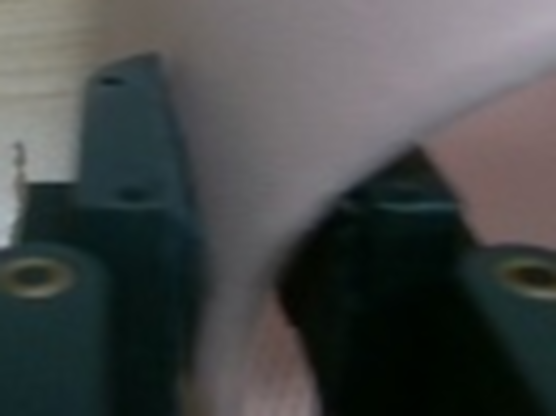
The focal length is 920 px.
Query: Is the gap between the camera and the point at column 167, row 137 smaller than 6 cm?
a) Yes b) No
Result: b) No
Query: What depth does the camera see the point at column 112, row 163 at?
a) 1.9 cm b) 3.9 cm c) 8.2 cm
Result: c) 8.2 cm
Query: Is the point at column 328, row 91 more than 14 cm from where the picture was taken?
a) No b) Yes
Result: a) No
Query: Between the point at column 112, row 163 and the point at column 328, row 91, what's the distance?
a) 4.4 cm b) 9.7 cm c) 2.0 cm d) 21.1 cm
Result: c) 2.0 cm
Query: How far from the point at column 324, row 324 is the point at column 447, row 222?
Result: 1.5 cm.
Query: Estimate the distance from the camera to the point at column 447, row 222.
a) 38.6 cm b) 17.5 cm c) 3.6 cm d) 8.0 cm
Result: d) 8.0 cm
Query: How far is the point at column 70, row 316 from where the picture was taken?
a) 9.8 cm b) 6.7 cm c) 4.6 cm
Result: b) 6.7 cm
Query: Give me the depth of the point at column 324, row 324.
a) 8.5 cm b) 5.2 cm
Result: a) 8.5 cm
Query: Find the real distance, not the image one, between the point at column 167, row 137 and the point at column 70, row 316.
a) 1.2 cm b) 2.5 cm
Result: b) 2.5 cm
